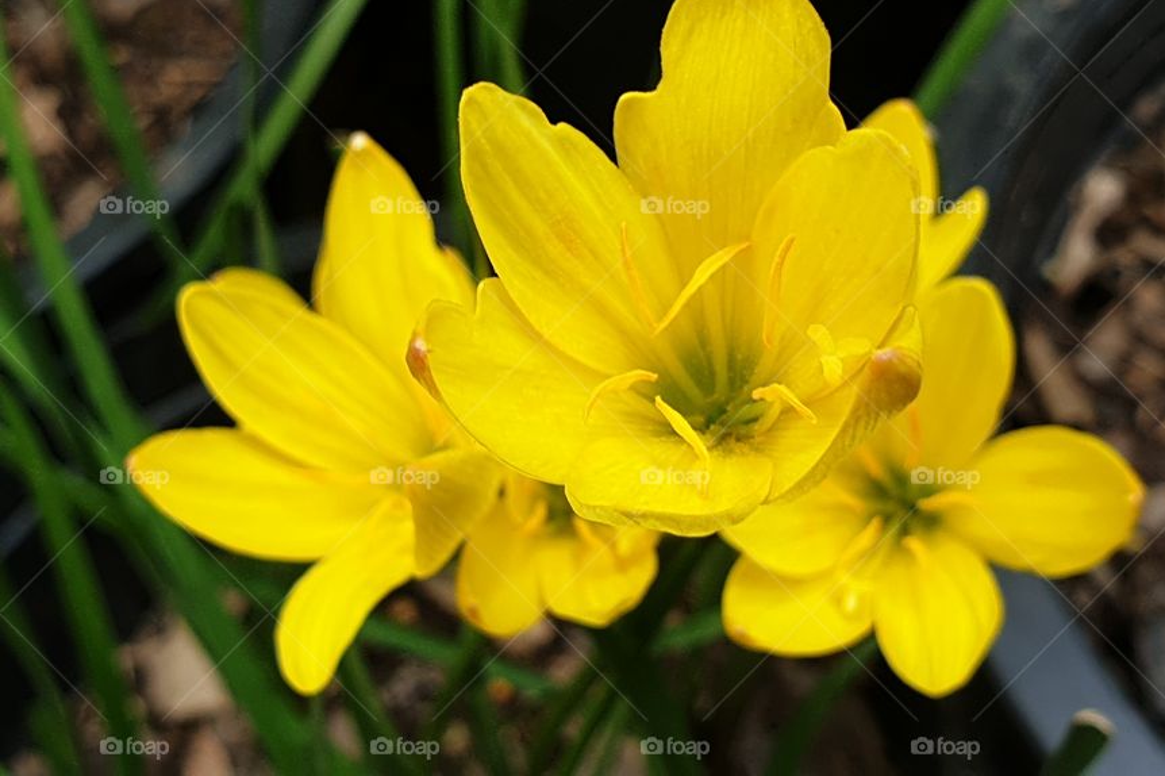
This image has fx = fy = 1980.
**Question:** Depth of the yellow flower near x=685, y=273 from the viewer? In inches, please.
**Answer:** 7.9 in from the camera.

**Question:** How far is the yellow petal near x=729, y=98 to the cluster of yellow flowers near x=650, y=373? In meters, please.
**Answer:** I get 0.027 m.

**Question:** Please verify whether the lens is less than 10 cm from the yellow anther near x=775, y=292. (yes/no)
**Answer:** no

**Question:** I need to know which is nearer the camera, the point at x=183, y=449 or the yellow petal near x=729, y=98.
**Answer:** That would be the yellow petal near x=729, y=98.

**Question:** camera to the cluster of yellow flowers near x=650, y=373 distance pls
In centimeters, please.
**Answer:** It's 19.1 cm away.

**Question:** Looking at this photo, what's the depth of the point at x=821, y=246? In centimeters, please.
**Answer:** That's 18.8 cm.

